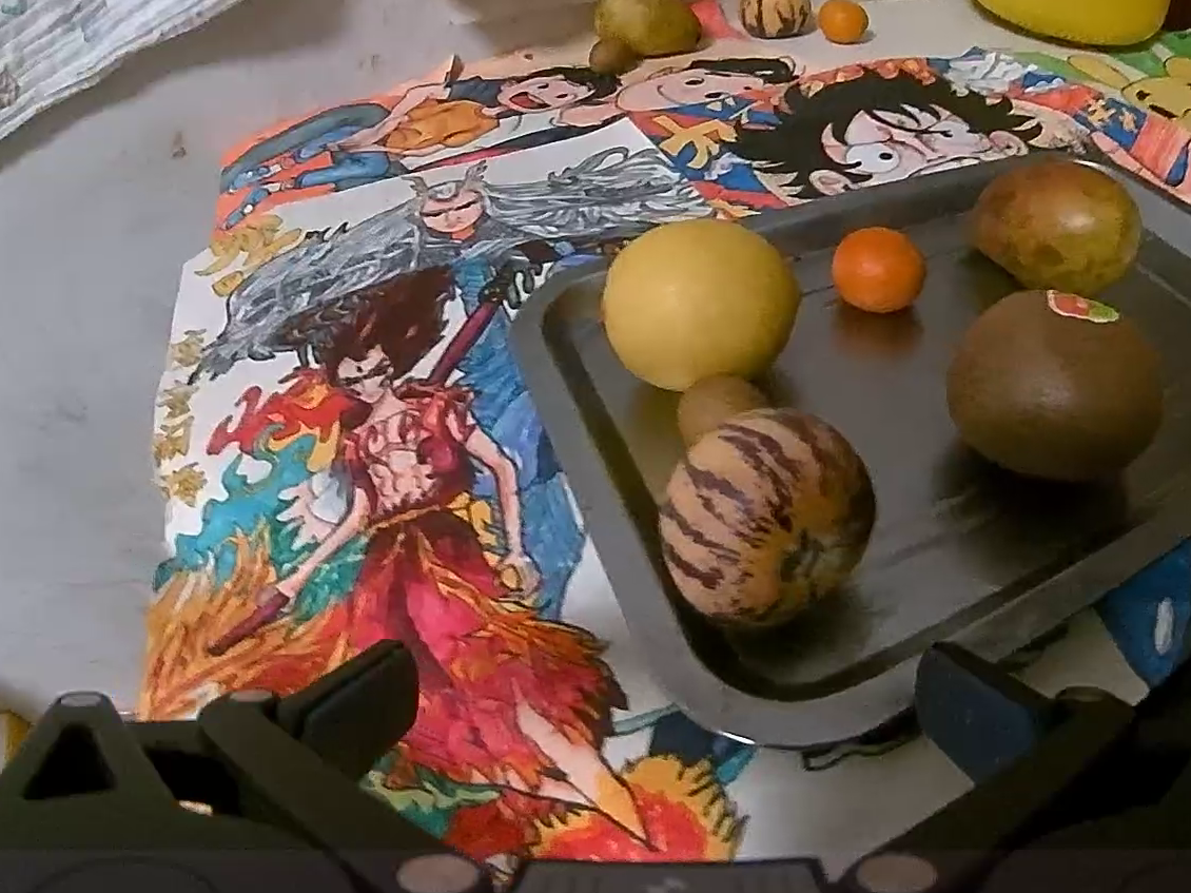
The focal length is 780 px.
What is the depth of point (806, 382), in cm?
25.3
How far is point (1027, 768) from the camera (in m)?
0.074
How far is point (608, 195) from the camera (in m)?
0.349
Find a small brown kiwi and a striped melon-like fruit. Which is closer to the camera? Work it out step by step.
Small brown kiwi: at (726, 391), depth ≈ 22.0 cm
Striped melon-like fruit: at (767, 510), depth ≈ 16.4 cm
Depths: 16.4 < 22.0
Closer: striped melon-like fruit
